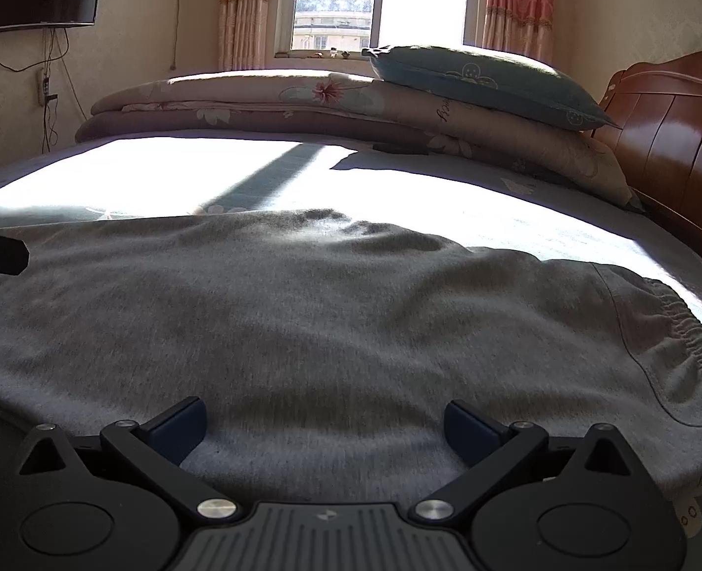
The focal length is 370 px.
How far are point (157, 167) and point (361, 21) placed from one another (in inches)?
94.95

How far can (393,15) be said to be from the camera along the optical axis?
2097mm

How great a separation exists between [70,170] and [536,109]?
1087mm

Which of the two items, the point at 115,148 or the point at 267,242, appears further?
the point at 115,148

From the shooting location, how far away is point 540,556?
0.038 m

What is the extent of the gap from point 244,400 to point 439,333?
0.345ft

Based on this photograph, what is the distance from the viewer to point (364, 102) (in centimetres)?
90.8

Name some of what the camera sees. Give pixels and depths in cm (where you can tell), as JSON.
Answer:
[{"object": "wooden headboard", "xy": [676, 126]}, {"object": "folded floral quilt", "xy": [251, 106], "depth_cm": 99.5}, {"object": "elastic waistband", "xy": [691, 334]}, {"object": "bed", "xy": [562, 220], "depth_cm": 49.9}, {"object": "teal pillow", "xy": [483, 83], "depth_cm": 80.4}]

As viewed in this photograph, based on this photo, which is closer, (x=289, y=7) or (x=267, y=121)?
(x=267, y=121)

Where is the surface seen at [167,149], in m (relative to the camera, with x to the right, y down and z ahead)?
(-0.371, -0.288, 0.656)

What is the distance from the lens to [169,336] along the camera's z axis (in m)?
0.171

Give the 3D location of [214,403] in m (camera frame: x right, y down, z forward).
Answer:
(-0.055, 0.047, 0.136)

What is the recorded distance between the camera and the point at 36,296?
188 millimetres

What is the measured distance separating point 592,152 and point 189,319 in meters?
1.065

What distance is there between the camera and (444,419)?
0.428 ft

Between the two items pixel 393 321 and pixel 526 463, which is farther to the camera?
pixel 393 321

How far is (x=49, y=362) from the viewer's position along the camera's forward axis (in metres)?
0.144

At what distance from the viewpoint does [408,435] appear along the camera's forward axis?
0.421ft
